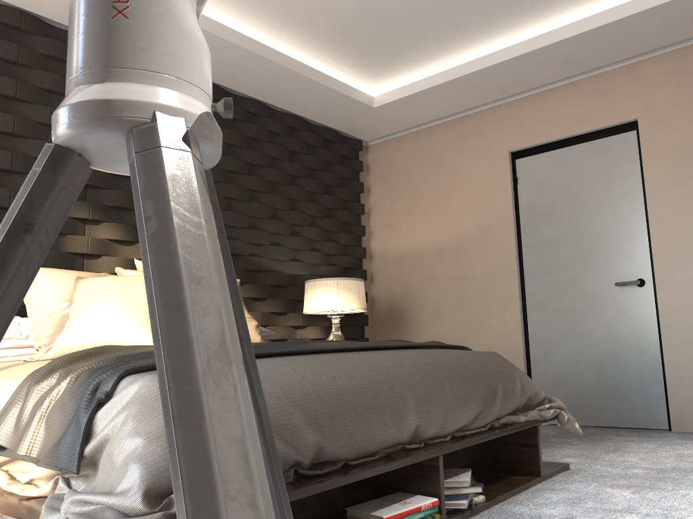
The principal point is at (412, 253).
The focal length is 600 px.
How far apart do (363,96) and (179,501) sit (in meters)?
4.59

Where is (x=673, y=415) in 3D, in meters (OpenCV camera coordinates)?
(1.66, 1.03, 3.78)

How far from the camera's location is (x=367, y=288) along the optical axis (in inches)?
212

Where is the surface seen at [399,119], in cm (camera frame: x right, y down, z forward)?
(-10, -113, 501)

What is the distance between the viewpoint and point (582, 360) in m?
4.23

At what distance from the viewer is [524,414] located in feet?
8.48

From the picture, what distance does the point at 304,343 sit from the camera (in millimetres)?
2491

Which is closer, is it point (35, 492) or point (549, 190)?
point (35, 492)

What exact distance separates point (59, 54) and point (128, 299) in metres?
1.79

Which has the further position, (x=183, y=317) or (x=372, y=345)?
(x=372, y=345)

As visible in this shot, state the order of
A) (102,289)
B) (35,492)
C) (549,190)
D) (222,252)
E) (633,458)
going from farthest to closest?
(549,190) → (633,458) → (102,289) → (35,492) → (222,252)

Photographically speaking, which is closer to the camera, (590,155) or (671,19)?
(671,19)

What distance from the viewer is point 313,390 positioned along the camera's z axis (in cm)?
168

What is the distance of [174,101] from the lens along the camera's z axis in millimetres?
363

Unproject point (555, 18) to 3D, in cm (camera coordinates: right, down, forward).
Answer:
(94, -154, 389)

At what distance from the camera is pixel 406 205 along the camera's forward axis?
527 cm

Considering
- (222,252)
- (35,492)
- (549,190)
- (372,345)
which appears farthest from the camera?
(549,190)

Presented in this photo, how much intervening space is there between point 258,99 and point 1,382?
118 inches

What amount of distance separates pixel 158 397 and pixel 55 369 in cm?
58

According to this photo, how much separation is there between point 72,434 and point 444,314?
11.9ft

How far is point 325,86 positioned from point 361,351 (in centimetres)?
267

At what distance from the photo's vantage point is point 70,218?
3295 mm

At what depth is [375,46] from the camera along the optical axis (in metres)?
4.14
